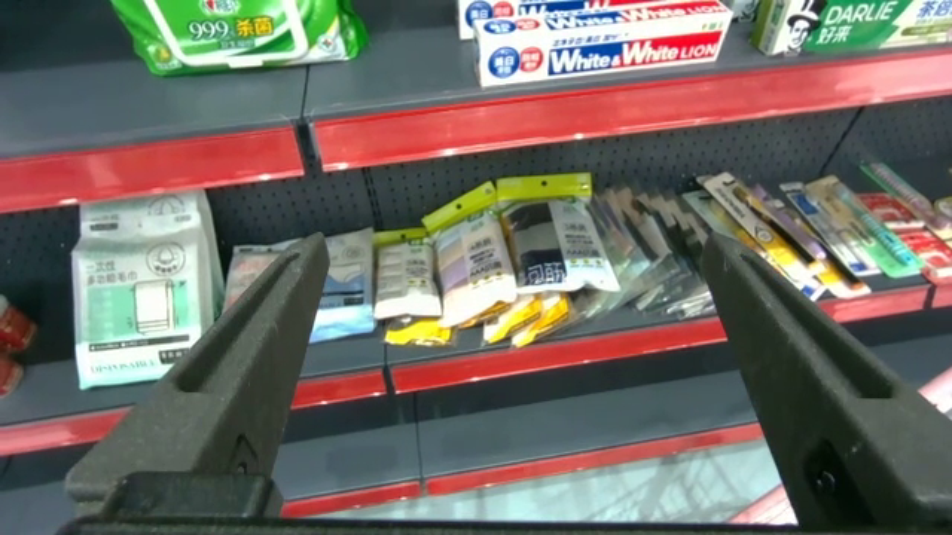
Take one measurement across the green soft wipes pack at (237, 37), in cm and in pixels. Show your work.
True size ≈ 19.6 cm
Opposite edges: (133, 37), (366, 37)
Apparent size = 366 − 133 = 233 px
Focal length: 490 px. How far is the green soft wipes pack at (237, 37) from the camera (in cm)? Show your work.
Distance from the camera = focal length × true size / apparent size = 490 × 19.6 / 233 = 41.2 cm
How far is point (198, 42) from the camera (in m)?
0.42
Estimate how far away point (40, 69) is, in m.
0.47
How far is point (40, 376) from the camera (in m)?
0.72
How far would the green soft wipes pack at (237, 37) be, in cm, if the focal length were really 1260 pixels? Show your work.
Distance from the camera = focal length × true size / apparent size = 1260 × 19.6 / 233 = 106.0 cm
